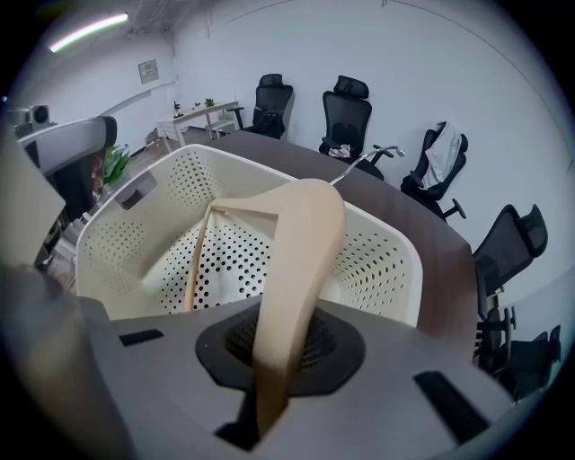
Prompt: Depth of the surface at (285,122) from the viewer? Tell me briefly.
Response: From where the picture was taken, the surface at (285,122) is about 161.0 centimeters away.

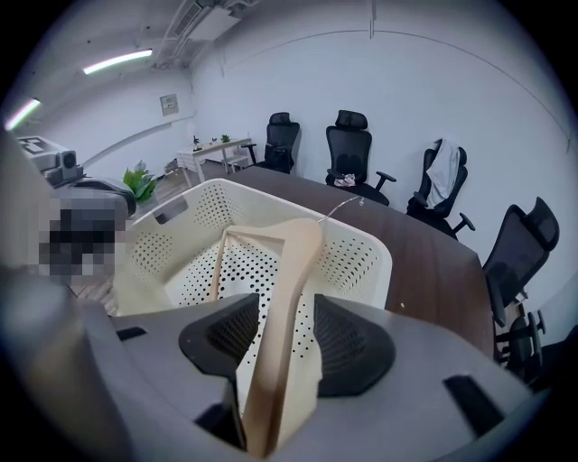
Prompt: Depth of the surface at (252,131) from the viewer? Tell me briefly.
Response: From where the picture was taken, the surface at (252,131) is about 207.3 centimeters away.

